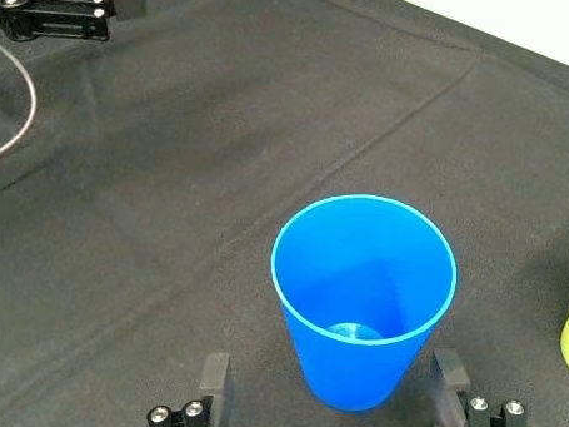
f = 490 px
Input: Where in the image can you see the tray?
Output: The camera can't see the tray from here.
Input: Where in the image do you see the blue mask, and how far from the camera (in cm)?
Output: This image doesn't seem to have a blue mask in it.
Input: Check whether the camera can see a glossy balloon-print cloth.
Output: No.
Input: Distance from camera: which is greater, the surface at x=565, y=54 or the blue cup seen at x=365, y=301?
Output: The surface at x=565, y=54.
